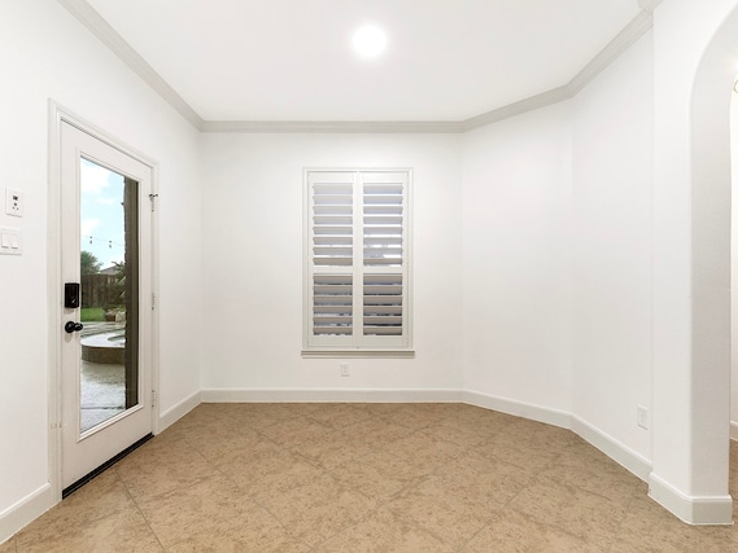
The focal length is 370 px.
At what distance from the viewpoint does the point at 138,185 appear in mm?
2667

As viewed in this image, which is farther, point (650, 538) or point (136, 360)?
point (136, 360)

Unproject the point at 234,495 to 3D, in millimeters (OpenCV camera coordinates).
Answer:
(-736, 1195, 2025)

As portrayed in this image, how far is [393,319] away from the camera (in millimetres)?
3593

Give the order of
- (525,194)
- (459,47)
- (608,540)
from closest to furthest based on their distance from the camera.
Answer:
(608,540) → (459,47) → (525,194)

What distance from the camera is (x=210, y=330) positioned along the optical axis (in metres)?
3.60

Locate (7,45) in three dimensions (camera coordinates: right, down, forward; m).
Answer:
(-1.63, -1.04, 1.67)

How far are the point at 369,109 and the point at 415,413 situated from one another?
8.96 feet

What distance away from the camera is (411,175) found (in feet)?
11.8

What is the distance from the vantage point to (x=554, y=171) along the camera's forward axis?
10.0ft

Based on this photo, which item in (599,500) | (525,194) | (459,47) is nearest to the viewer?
(599,500)

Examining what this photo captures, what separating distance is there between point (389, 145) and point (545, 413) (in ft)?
9.08

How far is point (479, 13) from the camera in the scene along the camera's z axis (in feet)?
7.00

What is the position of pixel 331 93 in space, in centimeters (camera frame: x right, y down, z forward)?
(-31, -149, 302)

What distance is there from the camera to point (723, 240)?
5.79 feet

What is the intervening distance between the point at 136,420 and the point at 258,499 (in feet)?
4.08

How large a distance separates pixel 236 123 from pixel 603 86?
306 centimetres

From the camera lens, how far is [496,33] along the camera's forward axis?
90.7 inches

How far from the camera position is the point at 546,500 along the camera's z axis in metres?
1.98

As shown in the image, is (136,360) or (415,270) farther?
(415,270)

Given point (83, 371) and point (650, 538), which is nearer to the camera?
point (650, 538)

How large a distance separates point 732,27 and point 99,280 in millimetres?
3528

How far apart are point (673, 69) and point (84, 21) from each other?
3184 mm
